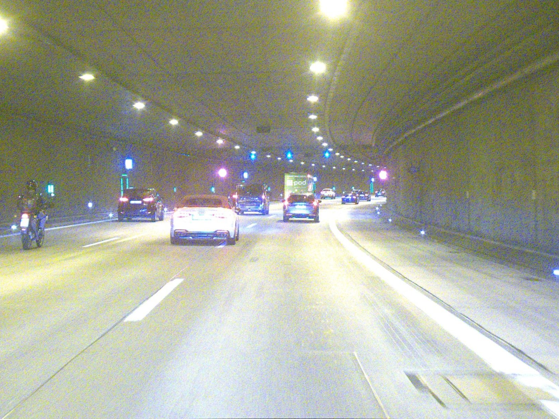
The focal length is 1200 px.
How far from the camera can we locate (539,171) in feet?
89.3

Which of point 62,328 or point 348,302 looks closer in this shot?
point 62,328

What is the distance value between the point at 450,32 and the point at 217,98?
19.9 metres

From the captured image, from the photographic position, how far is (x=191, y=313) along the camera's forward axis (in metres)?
14.8

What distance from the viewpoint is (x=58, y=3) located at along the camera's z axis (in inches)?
871

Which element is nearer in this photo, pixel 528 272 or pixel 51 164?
pixel 528 272

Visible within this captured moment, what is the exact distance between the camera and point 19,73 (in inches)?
1392

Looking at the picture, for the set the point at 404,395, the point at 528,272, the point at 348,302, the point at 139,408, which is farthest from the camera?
the point at 528,272

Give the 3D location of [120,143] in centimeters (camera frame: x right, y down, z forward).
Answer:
(-894, -368, 6737)

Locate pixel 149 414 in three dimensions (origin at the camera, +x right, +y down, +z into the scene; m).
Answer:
(-0.87, 1.37, 8.04)

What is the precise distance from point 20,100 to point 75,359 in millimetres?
33807

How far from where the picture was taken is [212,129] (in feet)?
222

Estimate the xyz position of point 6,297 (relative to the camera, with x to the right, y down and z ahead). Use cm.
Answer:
(-378, 121, 1661)

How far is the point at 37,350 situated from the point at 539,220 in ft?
59.4

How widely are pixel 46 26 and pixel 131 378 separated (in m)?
17.0

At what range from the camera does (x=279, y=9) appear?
23489 millimetres

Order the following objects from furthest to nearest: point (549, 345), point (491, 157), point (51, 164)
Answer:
1. point (51, 164)
2. point (491, 157)
3. point (549, 345)

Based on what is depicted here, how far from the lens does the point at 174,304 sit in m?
15.8

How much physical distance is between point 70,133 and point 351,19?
1233 inches

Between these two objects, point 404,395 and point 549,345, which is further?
point 549,345

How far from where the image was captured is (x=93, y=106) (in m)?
49.2

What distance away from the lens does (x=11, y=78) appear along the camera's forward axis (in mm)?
36489

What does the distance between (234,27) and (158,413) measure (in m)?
18.8
